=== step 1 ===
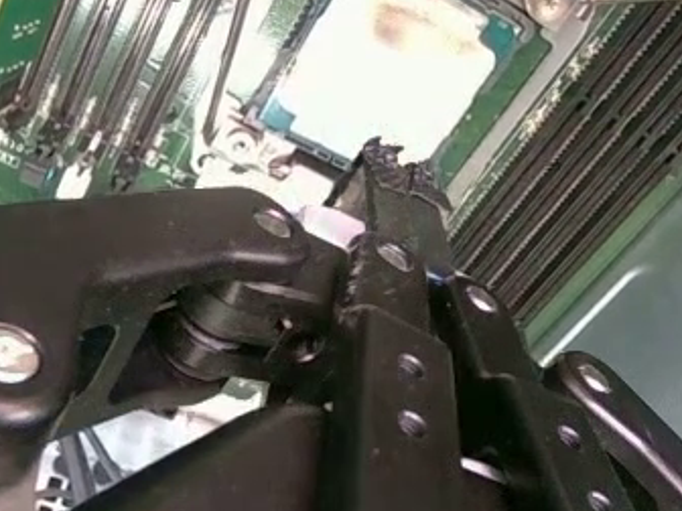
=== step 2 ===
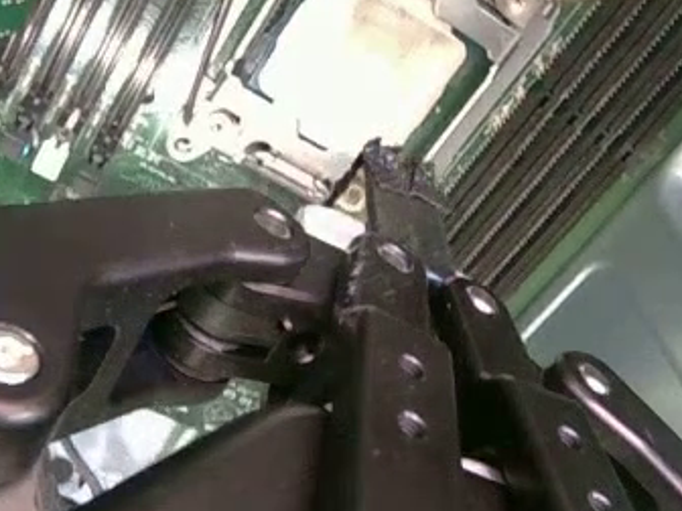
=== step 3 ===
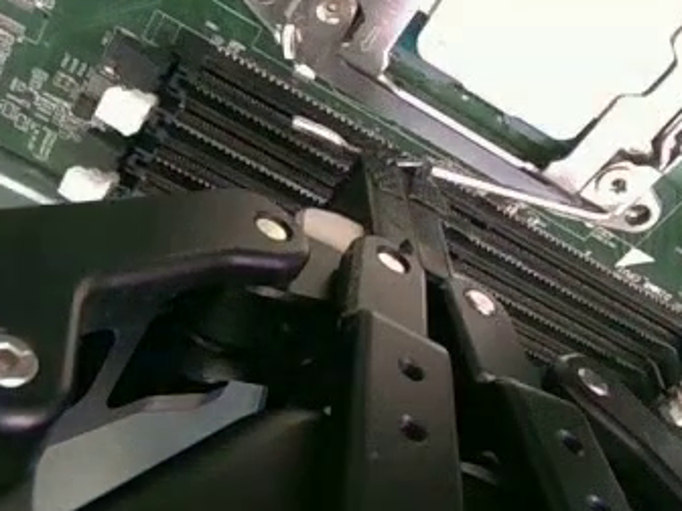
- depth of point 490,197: 17.8cm.
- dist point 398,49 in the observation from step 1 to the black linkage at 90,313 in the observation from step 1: 12.8cm.
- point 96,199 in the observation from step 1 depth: 9.8cm.
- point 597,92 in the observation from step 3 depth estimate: 15.3cm.
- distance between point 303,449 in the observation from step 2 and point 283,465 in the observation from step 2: 0.4cm.
